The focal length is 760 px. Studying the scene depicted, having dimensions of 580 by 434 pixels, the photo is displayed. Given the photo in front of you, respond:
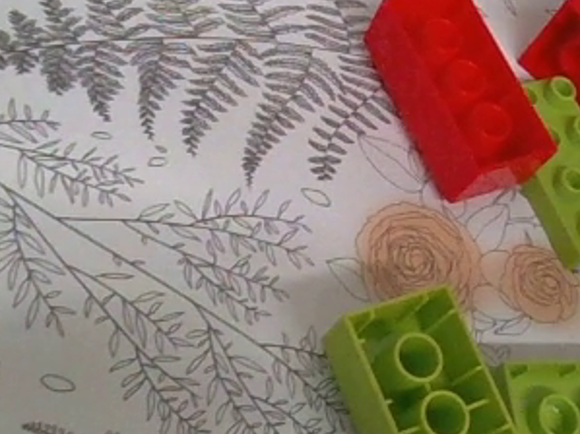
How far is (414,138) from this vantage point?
243 millimetres

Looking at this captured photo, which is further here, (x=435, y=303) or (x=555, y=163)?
(x=555, y=163)

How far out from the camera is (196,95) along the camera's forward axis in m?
0.230

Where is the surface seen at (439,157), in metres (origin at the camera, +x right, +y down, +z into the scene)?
(0.045, -0.017, 0.229)

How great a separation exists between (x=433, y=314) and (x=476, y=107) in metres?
0.069

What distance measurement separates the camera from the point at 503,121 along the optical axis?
0.230m

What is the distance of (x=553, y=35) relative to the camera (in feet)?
0.855

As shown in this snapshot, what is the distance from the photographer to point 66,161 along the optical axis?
8.23 inches

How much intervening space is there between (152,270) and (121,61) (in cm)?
6.7

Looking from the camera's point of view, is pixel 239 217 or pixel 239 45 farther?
pixel 239 45

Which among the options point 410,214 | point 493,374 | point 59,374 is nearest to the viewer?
point 59,374

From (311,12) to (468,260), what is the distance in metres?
0.098

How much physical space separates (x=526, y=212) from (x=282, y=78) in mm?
89

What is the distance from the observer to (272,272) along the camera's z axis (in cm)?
21.0

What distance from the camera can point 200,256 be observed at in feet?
0.676

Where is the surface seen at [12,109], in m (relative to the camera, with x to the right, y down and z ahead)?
(-0.075, -0.029, 0.212)

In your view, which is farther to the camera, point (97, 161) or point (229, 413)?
point (97, 161)

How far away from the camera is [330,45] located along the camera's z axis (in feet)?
0.834

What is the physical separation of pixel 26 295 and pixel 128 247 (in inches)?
1.14

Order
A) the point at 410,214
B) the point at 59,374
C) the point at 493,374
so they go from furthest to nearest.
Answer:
the point at 410,214, the point at 493,374, the point at 59,374

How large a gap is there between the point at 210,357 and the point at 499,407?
7.4cm

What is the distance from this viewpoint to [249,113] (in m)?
0.233

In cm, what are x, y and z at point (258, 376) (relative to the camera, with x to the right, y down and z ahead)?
(-0.8, 4.2, 19.4)
